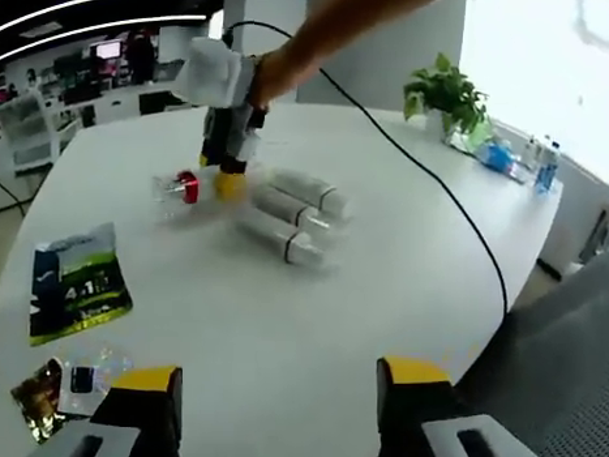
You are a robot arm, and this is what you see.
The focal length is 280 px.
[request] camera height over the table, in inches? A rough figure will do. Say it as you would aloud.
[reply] Seven inches.
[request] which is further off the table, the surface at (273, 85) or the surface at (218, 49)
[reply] The surface at (218, 49).
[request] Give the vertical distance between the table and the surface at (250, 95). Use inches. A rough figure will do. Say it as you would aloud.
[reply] Six inches.
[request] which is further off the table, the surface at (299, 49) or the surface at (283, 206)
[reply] The surface at (299, 49).
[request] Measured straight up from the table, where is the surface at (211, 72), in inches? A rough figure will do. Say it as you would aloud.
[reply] Seven inches.
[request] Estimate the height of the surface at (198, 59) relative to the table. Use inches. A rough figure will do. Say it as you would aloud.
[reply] Eight inches.
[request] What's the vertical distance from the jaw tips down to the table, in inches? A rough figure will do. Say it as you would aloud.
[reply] Three inches.
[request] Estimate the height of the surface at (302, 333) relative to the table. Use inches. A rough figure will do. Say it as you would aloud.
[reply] Zero inches.
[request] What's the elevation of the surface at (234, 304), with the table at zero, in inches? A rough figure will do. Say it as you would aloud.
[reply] Zero inches.
